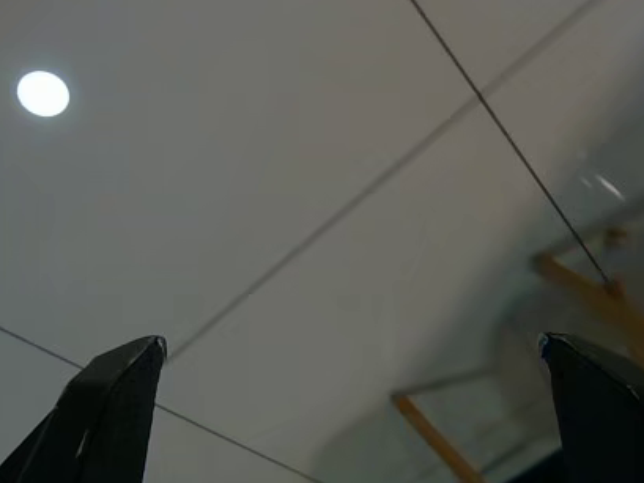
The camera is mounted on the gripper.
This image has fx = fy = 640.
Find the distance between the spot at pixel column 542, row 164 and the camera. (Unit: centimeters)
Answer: ~93 centimeters
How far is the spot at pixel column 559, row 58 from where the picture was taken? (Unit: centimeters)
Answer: ~85 centimeters
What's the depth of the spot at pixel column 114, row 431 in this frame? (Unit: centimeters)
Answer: ~9 centimeters
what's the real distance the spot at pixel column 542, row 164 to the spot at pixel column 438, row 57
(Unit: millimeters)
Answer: ~262 millimeters
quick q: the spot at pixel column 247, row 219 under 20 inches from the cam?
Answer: no
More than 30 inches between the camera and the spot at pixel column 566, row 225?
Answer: yes
